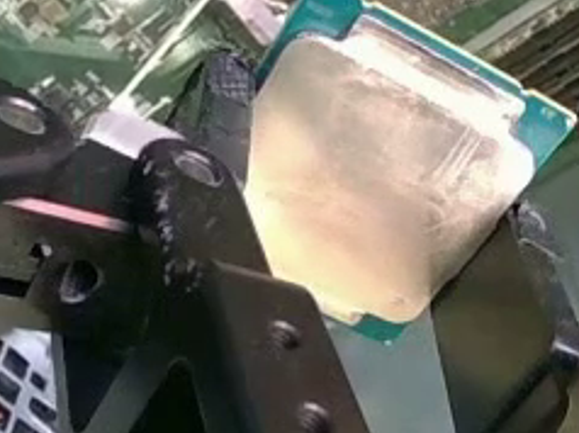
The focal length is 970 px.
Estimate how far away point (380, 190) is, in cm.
14.5
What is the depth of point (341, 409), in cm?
8.1
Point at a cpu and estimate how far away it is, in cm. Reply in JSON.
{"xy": [375, 181], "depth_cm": 14.4}
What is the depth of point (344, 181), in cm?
14.4
